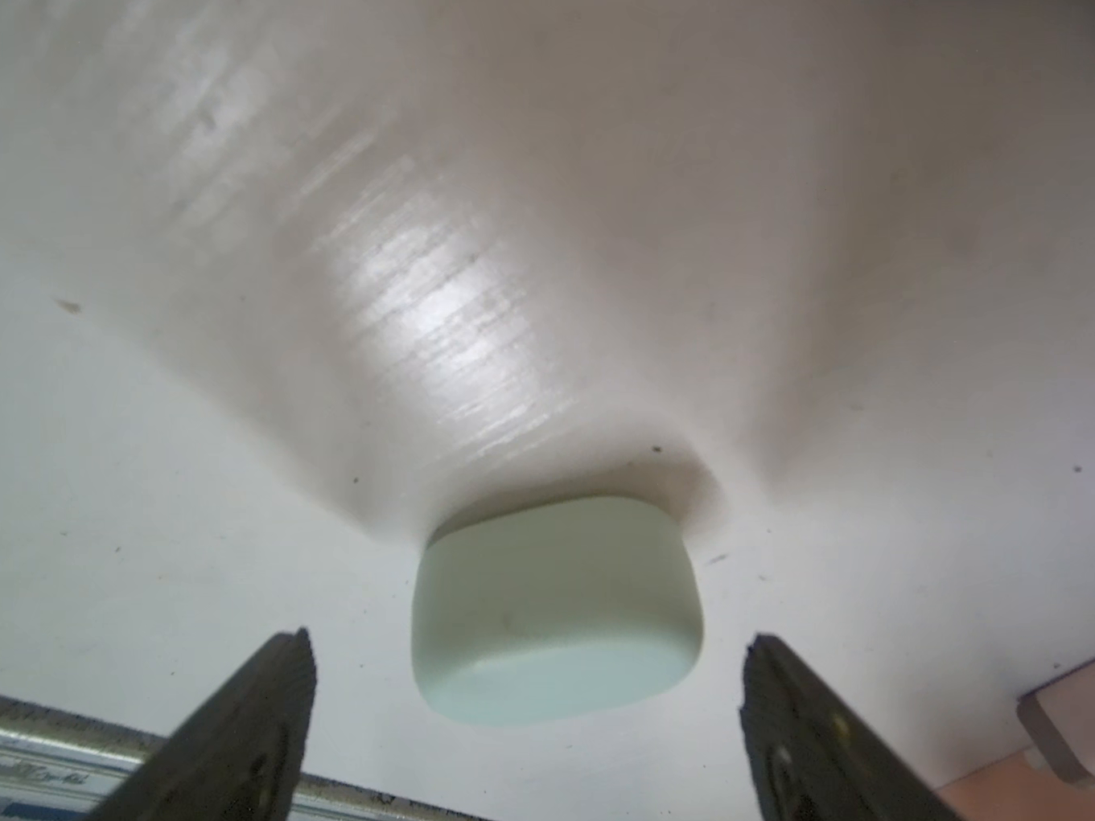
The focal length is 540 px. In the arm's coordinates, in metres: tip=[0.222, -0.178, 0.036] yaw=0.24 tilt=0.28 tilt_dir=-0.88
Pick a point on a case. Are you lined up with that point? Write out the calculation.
Case: pixel (556, 611)
Going straight down, the gripper lands at: (527, 662)
Offset right in the picture: about 0.006 m
Offset up in the picture: about 0.007 m
Picture right, in the arm's axes = (cos(yaw), sin(yaw)) = (cos(0.24), sin(0.24)) = (0.971, 0.238)
Picture up, in the arm's axes = (-sin(yaw), cos(yaw)) = (-0.238, 0.971)
Move = offset right * picture right + offset up * picture up = 0.006 * (0.971, 0.238) + 0.007 * (-0.238, 0.971) = (0.004, 0.008) m
Target = tip + move = (0.222, -0.178) + (0.004, 0.008) = (0.226, -0.170) m
Distance to move = sqrt(0.004^2 + 0.008^2) = 0.009 m
Lined up (within 0.02 m)? 0.009 < 0.02, so yes
